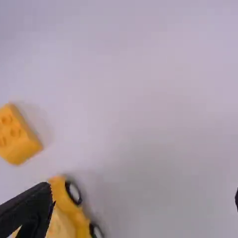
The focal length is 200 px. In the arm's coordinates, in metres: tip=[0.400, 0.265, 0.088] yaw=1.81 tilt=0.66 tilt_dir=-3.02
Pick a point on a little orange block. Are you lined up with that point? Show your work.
Little orange block: at (14, 136)
Going straight down, the gripper lands at: (135, 175)
Offset right in the image ≈ -0.121 m
Offset up in the image ≈ 0.040 m
Image right, in the arm's axes = (cos(yaw), sin(yaw)) = (cos(1.81), sin(1.81)) = (-0.237, 0.972)
Image up, in the arm's axes = (-sin(yaw), cos(yaw)) = (-0.972, -0.237)
Move = offset right × image right + offset up × image up = -0.121 × (-0.237, 0.972) + 0.040 × (-0.972, -0.237) = (-0.010, -0.127) m
Goal = tip + move = (0.400, 0.265) + (-0.010, -0.127) = (0.390, 0.138) m
Distance to move = √((-0.010)² + (-0.127)²) = 0.127 m
Lined up (within 0.02 m)? 0.127 ≥ 0.02, so no
